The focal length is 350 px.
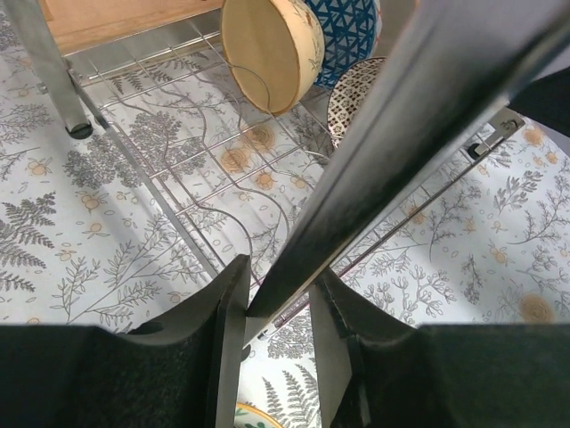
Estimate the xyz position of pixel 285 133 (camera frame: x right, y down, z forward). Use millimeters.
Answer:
(-2, -97, 393)

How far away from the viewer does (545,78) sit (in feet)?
0.67

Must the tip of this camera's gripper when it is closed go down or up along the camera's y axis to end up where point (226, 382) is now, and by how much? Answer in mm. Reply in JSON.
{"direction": "down", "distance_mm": 21}

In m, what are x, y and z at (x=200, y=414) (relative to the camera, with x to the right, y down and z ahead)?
(-0.017, 0.038, 0.068)

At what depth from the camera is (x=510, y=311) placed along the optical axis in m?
0.36

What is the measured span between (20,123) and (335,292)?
0.37 m

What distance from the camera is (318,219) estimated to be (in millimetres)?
76

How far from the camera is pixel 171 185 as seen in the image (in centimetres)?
33.8

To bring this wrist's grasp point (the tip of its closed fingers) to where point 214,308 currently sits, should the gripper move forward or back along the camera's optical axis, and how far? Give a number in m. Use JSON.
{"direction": "back", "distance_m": 0.061}

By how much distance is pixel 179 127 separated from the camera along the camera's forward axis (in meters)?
0.37

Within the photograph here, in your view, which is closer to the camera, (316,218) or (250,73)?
(316,218)

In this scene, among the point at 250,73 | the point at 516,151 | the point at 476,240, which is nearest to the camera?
the point at 250,73

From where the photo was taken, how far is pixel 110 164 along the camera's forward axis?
33.3 cm

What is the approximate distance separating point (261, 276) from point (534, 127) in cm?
45.9

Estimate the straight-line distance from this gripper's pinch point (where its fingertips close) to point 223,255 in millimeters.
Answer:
181

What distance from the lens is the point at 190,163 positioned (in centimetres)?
35.2

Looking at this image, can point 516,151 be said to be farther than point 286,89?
Yes

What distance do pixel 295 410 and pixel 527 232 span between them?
340 mm

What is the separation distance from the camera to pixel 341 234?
0.07 metres

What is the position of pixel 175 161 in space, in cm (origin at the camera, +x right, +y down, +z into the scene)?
(-11.2, -5.8, 34.9)

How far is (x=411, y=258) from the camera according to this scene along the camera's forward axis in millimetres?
362

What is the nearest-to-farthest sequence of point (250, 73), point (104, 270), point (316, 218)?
point (316, 218)
point (104, 270)
point (250, 73)

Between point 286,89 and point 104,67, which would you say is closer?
point 286,89

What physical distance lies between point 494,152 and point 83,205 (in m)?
0.49

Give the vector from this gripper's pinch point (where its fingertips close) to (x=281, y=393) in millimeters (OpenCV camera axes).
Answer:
(0, 125, 135)

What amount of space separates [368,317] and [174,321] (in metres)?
0.04

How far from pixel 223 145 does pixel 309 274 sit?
0.30 m
